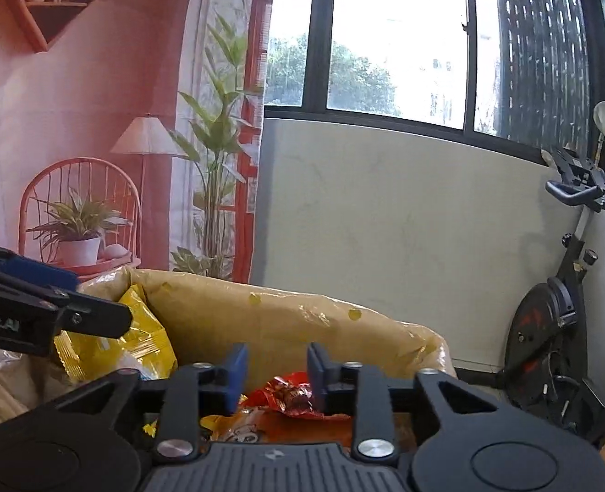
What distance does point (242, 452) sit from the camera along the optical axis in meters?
0.053

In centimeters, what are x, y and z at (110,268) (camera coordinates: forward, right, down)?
(97.9, -61.9, 6.8)

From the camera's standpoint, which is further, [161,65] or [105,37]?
[161,65]

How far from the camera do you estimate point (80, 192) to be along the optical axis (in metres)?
0.849

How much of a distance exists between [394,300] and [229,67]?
1196 millimetres

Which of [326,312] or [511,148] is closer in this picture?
[326,312]

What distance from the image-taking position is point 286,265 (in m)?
1.609

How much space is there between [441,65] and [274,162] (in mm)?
934

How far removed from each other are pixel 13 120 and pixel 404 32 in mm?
1620

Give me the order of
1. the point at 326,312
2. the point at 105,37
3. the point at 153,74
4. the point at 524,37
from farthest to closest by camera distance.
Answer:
the point at 524,37, the point at 153,74, the point at 105,37, the point at 326,312

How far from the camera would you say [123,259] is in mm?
1012

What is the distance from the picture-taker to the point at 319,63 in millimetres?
1505

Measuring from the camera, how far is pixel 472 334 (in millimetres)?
1437

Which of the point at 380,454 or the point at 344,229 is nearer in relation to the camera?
the point at 380,454

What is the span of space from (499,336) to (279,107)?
5.014 feet

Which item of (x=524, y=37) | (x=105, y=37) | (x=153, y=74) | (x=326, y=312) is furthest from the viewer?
(x=524, y=37)

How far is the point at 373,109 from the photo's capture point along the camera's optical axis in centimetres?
150.6

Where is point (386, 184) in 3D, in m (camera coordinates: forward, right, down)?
(1.417, 0.358, -0.265)

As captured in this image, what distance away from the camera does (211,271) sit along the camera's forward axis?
1.293 metres

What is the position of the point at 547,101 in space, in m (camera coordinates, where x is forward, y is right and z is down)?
(1.251, 1.213, -0.723)

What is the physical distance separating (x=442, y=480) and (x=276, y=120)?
157.0 centimetres

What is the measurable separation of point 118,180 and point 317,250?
916mm

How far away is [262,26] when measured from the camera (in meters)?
1.167
